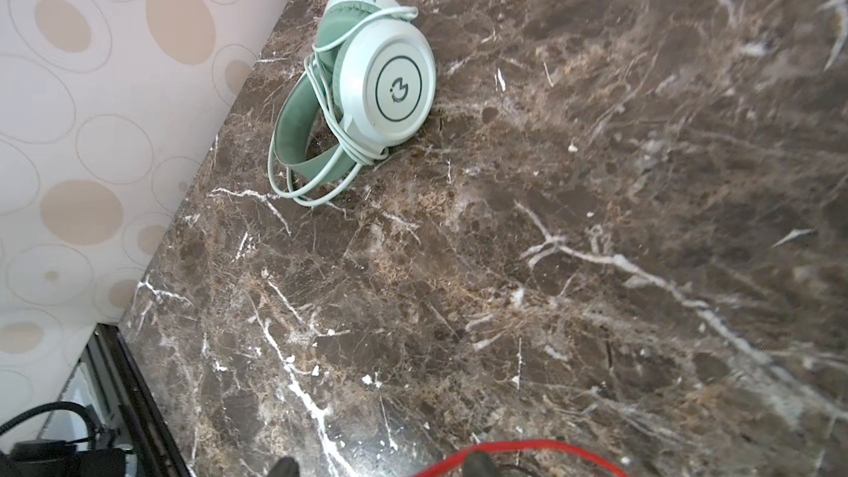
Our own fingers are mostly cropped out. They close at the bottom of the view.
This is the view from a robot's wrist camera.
[request] By how much should the gripper move forward to bring its tips level with the mint headset?
[reply] ~274 mm
[request] How far left/right must the TCP travel to sit in line with the mint headset?
[reply] left by 9 mm
[request] In the end effector frame, what up/down move lines me up with the mint headset?
[reply] up by 100 mm
